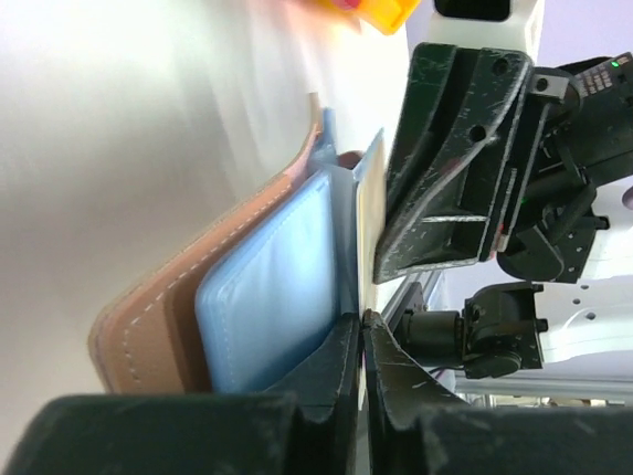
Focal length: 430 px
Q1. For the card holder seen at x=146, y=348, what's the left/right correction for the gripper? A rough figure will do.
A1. left 3 centimetres

